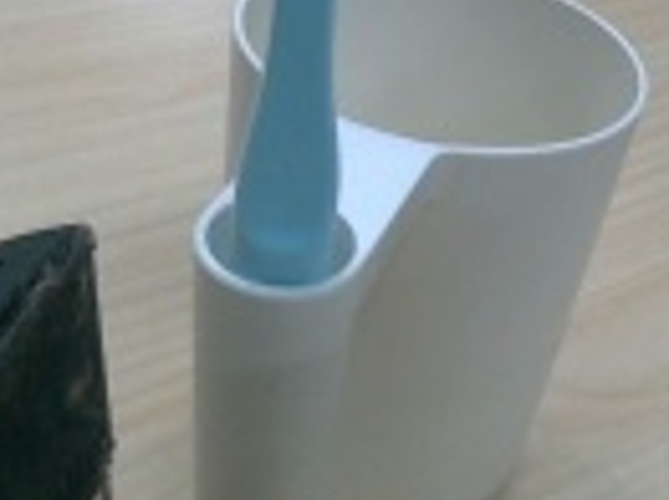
Find the cup. Give the pixel, then the depth in millimeters.
<477, 227>, 177 millimeters
Say the depth of the point at <538, 359>. No need to be exact.
213 millimeters
Find the depth of the point at <160, 176>. No need to be exact.
324 millimeters
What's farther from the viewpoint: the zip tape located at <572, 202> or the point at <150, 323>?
I don't see the zip tape anywhere in the frame.
What is the distance between the camera and the toothbrush? No need to be exact.
118 millimeters
